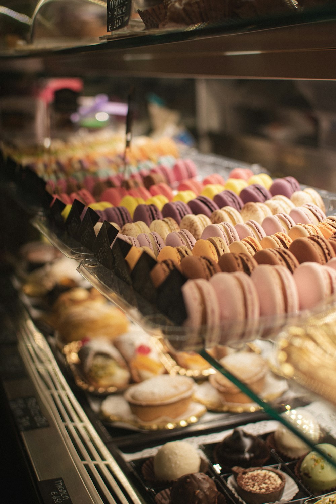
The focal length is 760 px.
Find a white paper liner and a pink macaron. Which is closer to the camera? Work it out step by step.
White paper liner: pixel (221, 406), depth ≈ 77.1 cm
Pink macaron: pixel (275, 290), depth ≈ 50.7 cm
Depths: 50.7 < 77.1
Closer to the camera: pink macaron
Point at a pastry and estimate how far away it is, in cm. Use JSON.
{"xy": [160, 397], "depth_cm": 76.0}
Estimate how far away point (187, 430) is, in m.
0.740
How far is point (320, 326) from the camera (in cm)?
50.6
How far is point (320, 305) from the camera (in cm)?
50.3
